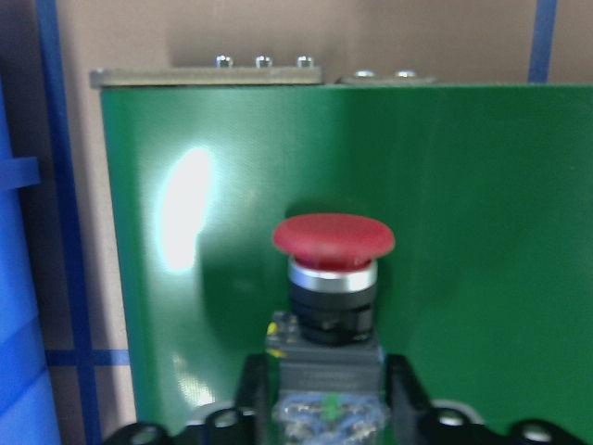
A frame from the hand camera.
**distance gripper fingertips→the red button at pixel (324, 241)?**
5.4 centimetres

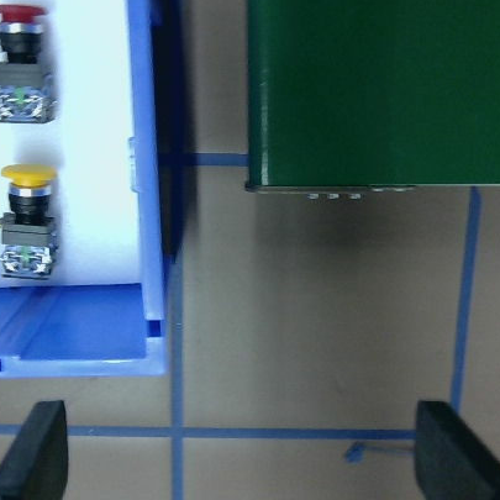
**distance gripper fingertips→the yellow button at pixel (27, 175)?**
27.8 centimetres

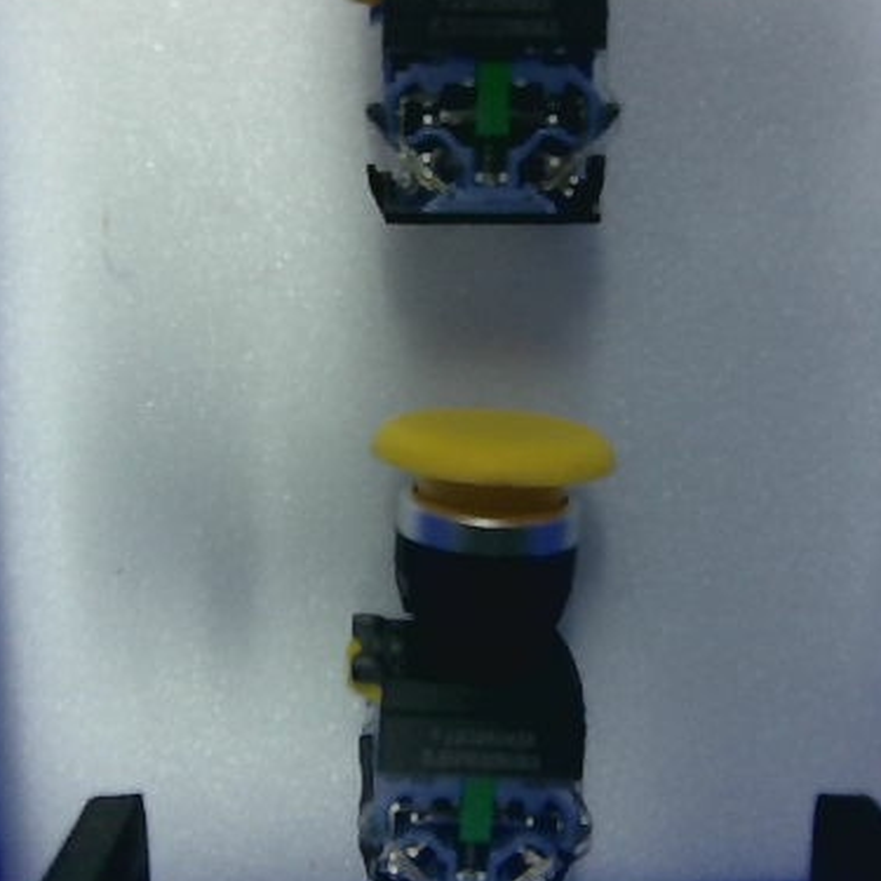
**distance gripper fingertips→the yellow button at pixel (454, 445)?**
5.6 centimetres

